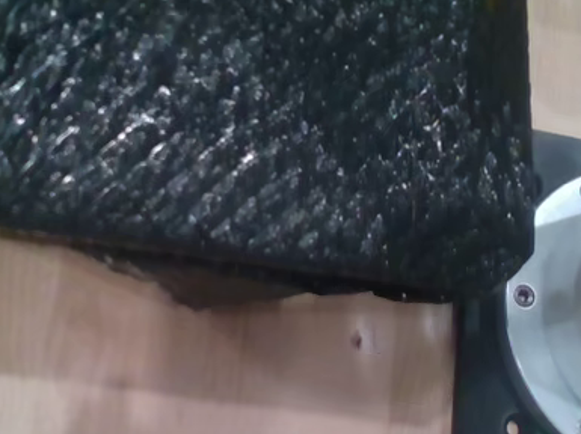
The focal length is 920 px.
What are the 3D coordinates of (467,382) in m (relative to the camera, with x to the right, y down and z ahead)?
(0.067, 0.063, 0.350)

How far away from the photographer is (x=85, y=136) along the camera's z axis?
0.241 metres

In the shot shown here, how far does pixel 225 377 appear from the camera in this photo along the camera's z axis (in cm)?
33.3

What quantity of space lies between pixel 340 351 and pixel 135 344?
7.7 centimetres

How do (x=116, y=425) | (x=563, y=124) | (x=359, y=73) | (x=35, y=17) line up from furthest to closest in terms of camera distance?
1. (x=563, y=124)
2. (x=116, y=425)
3. (x=359, y=73)
4. (x=35, y=17)

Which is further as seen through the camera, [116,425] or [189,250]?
[116,425]

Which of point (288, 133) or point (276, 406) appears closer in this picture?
point (288, 133)

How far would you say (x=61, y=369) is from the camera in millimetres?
319

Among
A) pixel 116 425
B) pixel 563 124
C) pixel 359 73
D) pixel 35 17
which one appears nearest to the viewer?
pixel 35 17

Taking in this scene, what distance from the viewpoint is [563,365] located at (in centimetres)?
34.6

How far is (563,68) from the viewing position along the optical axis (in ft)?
1.321

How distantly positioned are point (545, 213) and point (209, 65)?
0.171 m

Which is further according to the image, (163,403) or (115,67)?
(163,403)

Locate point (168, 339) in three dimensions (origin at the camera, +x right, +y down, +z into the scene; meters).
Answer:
(-0.044, 0.044, 0.331)

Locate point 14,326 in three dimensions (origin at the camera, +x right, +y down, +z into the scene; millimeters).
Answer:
(-96, 38, 319)

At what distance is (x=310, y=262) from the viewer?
250 mm

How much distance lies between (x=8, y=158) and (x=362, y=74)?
0.332 ft

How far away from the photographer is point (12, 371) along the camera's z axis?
315mm

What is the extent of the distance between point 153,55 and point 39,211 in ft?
0.171

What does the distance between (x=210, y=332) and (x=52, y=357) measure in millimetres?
56

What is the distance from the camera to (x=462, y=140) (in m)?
0.272

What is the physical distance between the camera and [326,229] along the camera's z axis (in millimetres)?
252

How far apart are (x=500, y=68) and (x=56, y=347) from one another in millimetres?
176
